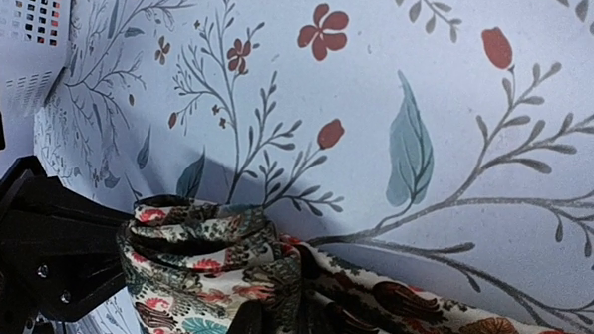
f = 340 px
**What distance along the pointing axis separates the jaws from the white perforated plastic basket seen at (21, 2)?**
8.1 inches

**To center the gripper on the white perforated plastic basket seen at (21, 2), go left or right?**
left

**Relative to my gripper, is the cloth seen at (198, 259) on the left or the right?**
left

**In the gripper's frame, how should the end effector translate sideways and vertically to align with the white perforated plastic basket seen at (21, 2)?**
9.3 inches to the left, then 4.0 inches up

